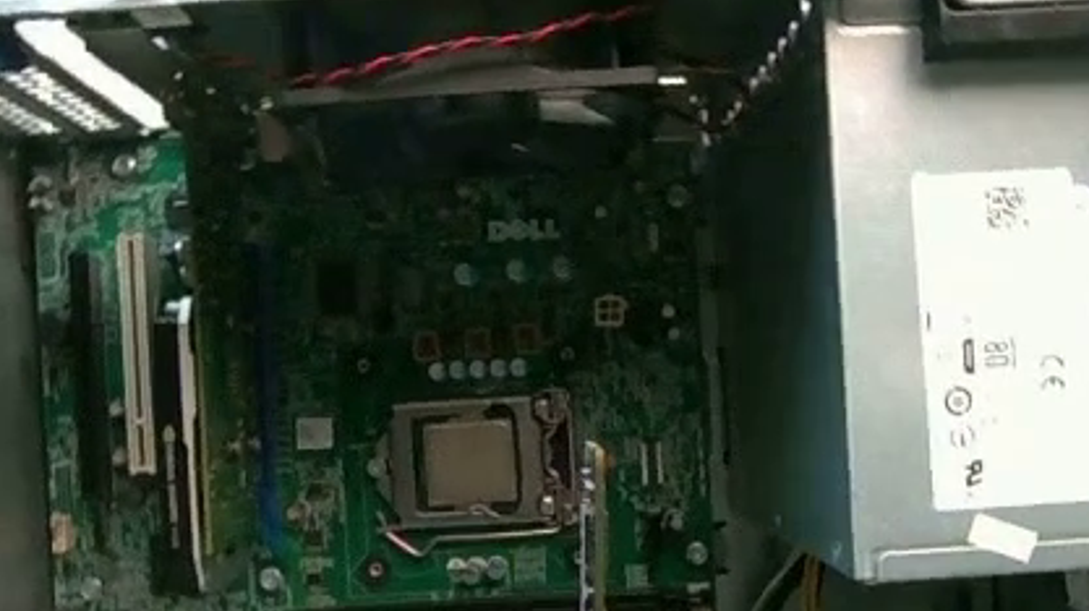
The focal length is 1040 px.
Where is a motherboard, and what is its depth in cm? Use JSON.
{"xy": [332, 387], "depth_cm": 38.0}
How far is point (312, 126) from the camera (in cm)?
28.0
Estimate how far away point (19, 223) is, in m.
0.376
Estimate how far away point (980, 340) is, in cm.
24.0
